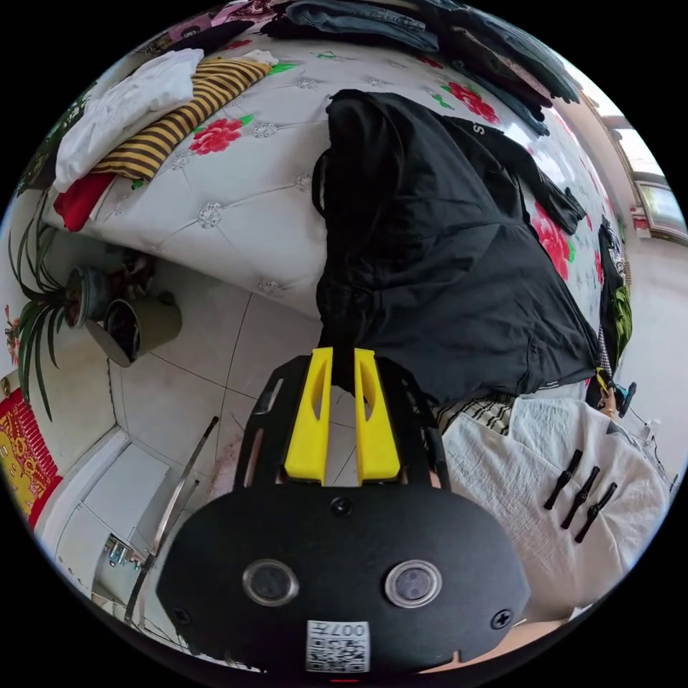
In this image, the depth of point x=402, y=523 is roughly 0.04 metres.
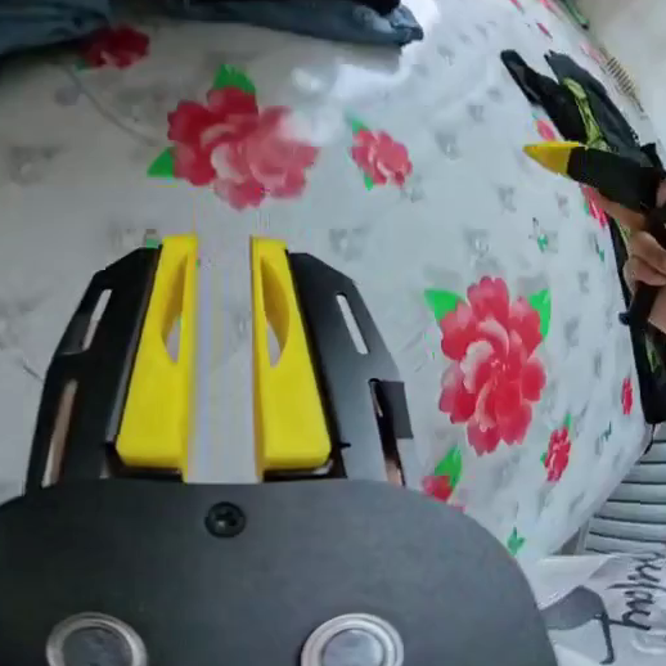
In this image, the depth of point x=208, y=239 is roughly 0.29 metres.
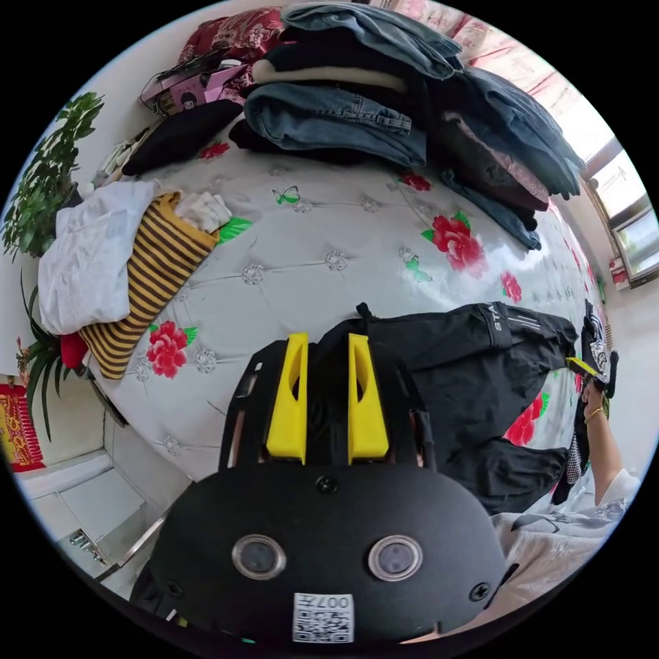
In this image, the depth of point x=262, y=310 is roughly 0.27 metres.
